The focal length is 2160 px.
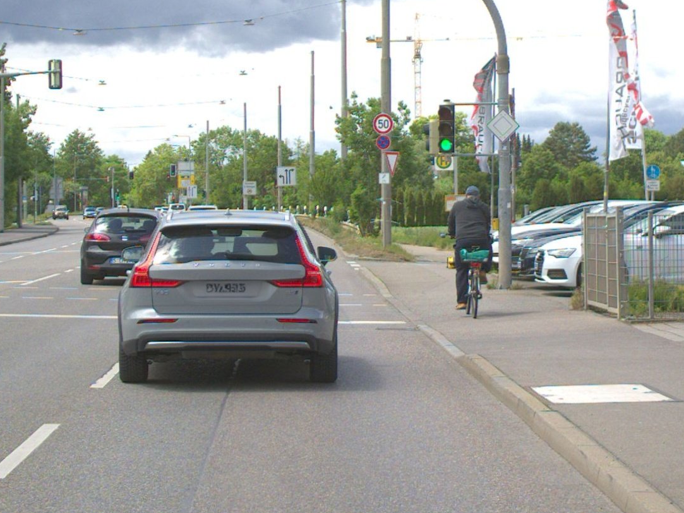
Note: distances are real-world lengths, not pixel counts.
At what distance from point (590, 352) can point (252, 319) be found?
6.63m

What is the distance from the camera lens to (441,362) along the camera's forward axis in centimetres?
2245

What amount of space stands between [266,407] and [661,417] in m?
3.58

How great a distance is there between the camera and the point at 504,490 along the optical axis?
1207 cm

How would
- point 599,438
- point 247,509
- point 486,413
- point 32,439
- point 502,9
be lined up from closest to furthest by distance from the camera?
point 247,509 < point 599,438 < point 32,439 < point 486,413 < point 502,9

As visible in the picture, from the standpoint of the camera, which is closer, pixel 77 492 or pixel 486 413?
pixel 77 492

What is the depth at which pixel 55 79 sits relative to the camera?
71108 millimetres

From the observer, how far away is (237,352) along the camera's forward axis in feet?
55.5

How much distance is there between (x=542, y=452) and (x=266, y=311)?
354 centimetres

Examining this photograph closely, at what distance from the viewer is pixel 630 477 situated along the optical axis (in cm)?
1182

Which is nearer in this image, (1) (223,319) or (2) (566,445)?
(2) (566,445)

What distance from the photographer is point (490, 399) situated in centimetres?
1798

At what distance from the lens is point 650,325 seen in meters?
27.0

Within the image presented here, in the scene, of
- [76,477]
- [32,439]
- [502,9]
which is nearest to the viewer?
[76,477]

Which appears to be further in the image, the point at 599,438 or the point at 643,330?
the point at 643,330

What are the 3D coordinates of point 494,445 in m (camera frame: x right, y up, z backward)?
(1.02, -1.24, -14.42)

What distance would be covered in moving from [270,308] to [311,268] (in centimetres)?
45

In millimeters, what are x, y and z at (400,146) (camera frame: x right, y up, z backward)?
(1660, 3105, -61735)

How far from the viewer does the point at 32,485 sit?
478 inches

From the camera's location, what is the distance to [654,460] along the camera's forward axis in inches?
492

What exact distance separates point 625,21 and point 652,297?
18.5ft

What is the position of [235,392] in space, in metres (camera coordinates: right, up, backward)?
(-0.91, -1.16, -18.55)

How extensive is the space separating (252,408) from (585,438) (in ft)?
13.1
